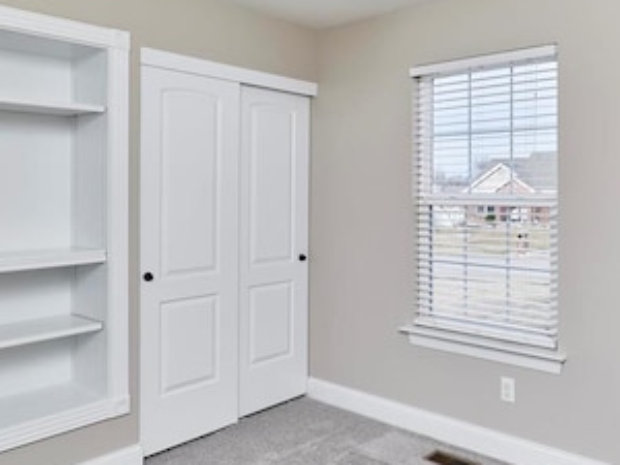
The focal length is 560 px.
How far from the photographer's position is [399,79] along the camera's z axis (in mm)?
3415

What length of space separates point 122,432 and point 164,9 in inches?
88.6

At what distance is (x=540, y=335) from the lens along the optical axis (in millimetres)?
2813

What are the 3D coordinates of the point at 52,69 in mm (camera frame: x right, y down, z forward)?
(-1296, -864, 3182)

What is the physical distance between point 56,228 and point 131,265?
431 millimetres

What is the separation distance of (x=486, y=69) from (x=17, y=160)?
2.46 metres

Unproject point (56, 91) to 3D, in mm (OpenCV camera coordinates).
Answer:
(-1278, -748, 3198)

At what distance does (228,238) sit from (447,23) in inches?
72.7

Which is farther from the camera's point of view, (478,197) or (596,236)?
(478,197)

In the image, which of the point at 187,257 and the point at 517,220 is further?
the point at 187,257

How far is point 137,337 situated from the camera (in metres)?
3.26

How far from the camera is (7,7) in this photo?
274cm

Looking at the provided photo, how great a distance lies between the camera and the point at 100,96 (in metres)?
3.05

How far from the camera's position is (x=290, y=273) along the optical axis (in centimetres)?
397

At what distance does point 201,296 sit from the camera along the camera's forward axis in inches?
138

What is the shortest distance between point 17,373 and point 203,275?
984mm

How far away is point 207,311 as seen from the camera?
3.55 m

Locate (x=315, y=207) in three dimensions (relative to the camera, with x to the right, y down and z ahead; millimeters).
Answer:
(64, -183, 4005)

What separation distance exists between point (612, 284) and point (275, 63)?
2.47 metres

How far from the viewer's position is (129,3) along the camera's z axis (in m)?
3.10
